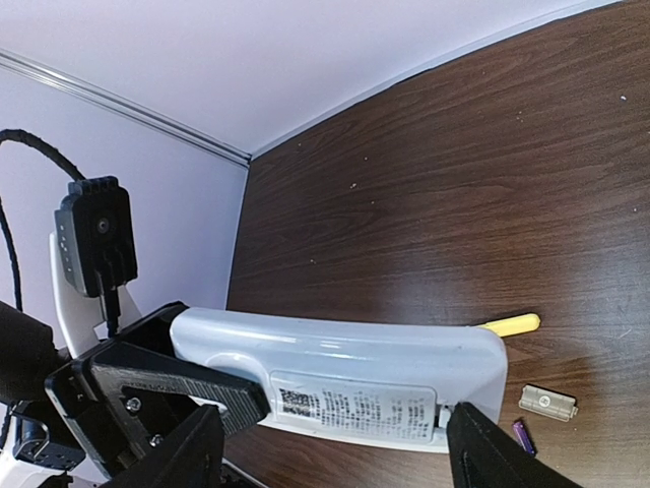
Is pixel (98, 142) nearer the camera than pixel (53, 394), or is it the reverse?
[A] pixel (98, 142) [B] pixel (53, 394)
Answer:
B
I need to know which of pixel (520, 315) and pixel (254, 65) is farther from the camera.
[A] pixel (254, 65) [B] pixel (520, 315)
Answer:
A
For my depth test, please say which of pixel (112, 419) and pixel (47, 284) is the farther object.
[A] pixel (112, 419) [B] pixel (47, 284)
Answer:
B
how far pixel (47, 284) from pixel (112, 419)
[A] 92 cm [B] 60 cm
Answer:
B
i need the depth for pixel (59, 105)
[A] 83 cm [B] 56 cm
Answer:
B
